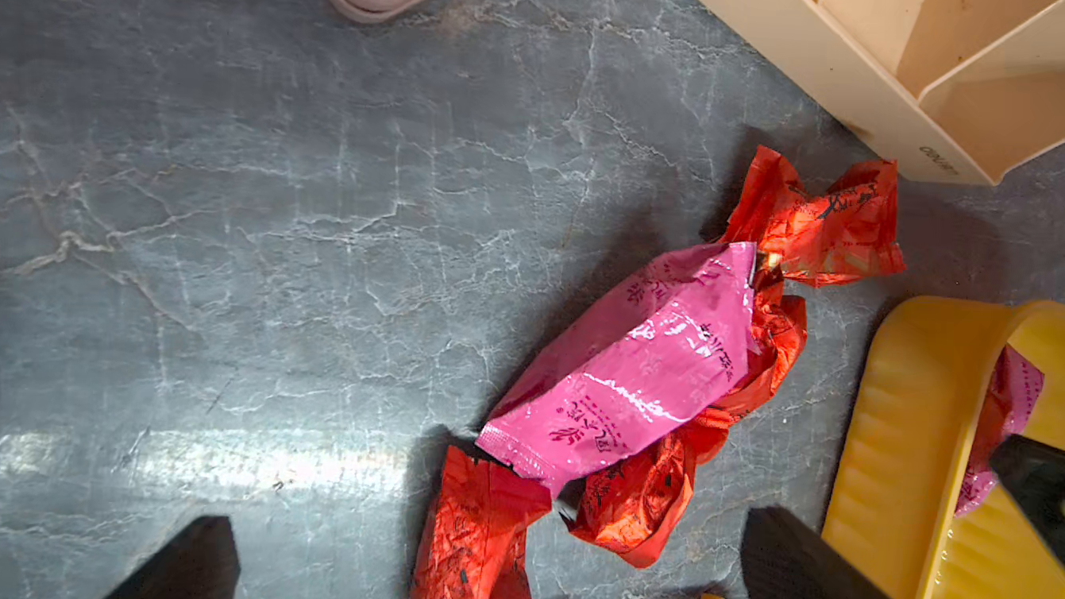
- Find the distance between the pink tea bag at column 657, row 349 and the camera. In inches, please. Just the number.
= 8.2
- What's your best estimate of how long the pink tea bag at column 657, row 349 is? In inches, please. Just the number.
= 4.9
